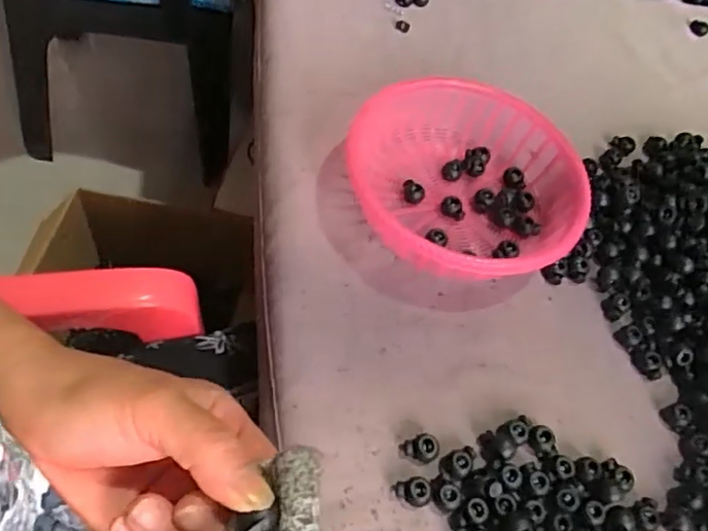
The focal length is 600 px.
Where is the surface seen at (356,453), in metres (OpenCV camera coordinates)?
(0.001, 0.107, 0.342)

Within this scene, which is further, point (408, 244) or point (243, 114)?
point (243, 114)

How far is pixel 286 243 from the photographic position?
407 millimetres

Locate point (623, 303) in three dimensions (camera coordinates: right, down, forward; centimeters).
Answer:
(19.3, 2.7, 42.9)

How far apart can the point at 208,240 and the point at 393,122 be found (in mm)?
468

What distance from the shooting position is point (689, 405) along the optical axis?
389mm

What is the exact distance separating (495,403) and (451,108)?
23.1cm

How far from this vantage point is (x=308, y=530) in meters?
0.218

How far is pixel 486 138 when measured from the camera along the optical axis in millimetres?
486

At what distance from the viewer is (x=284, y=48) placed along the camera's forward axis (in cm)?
52.4

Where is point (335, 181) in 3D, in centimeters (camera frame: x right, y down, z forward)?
(-1.4, -6.3, 45.1)

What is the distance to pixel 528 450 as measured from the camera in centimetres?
35.4

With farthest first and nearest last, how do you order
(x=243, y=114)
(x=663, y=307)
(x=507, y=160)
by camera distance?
(x=243, y=114), (x=507, y=160), (x=663, y=307)

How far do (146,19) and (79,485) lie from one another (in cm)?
81.1

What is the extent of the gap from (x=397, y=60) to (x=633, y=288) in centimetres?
27.9

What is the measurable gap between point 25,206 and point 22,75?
23.4cm

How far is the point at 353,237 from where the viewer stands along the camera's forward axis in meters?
0.423

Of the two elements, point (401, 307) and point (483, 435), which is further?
point (401, 307)

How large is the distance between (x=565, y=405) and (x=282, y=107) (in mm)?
310

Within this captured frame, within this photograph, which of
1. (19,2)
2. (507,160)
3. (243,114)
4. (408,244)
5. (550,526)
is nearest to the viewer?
(550,526)

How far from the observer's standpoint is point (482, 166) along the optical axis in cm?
46.9

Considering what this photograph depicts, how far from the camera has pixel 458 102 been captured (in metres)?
0.468
